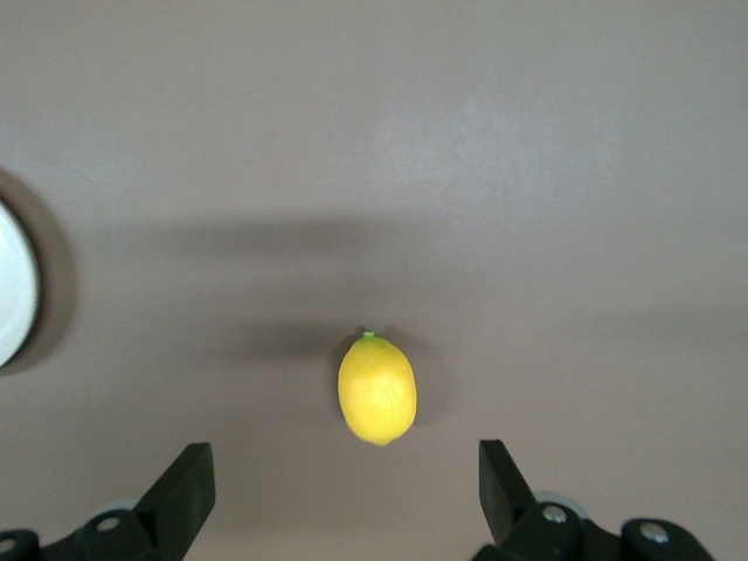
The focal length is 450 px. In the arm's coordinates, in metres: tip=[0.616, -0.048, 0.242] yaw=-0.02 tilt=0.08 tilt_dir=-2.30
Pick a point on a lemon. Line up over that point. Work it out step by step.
Lemon: at (375, 379)
Spot straight below the gripper: (376, 300)
Gap right in the image: about 0.002 m
Gap up in the image: about -0.050 m
Image right, in the arm's axes = (cos(yaw), sin(yaw)) = (cos(-0.02), sin(-0.02)) = (1.000, -0.020)
Image up, in the arm's axes = (-sin(yaw), cos(yaw)) = (0.020, 1.000)
Move = gap right * image right + gap up * image up = 0.002 * (1.000, -0.020) + (-0.050) * (0.020, 1.000) = (0.001, -0.050) m
New position = tip + move = (0.616, -0.048) + (0.001, -0.050) = (0.617, -0.098) m
Length of the move = sqrt(0.001^2 + (-0.050)^2) = 0.050 m
Already lined up (within 0.02 m)? 0.050 >= 0.02, so no
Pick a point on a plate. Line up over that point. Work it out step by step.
Plate: at (19, 277)
Spot straight below the gripper: (376, 300)
Gap right in the image: about -0.322 m
Gap up in the image: about 0.024 m
Image right, in the arm's axes = (cos(yaw), sin(yaw)) = (cos(-0.02), sin(-0.02)) = (1.000, -0.020)
Image up, in the arm's axes = (-sin(yaw), cos(yaw)) = (0.020, 1.000)
Move = gap right * image right + gap up * image up = -0.322 * (1.000, -0.020) + 0.024 * (0.020, 1.000) = (-0.322, 0.030) m
New position = tip + move = (0.616, -0.048) + (-0.322, 0.030) = (0.294, -0.018) m
Length of the move = sqrt((-0.322)^2 + 0.030^2) = 0.323 m
Already lined up (within 0.02 m)? 0.323 >= 0.02, so no
